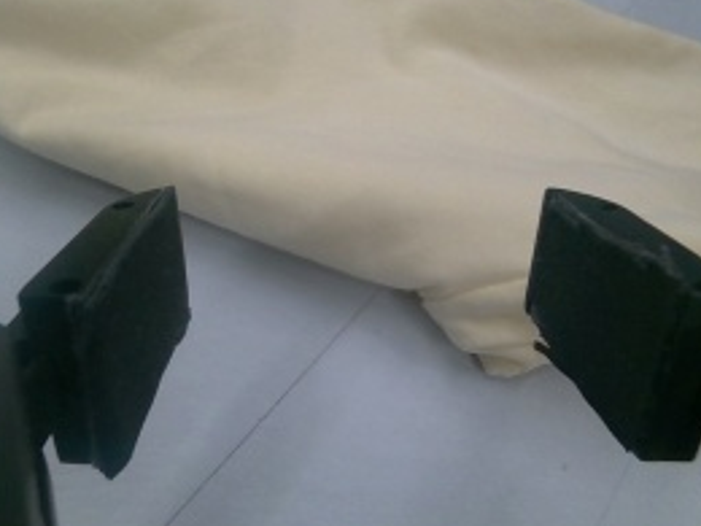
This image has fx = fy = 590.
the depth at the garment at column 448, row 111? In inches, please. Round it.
About 8in
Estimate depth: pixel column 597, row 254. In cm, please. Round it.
About 10cm
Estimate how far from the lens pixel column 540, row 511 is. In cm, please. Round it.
About 17cm
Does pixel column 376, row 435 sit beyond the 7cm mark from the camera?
Yes
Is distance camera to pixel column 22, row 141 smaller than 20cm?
Yes
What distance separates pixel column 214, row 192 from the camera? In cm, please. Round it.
About 17cm
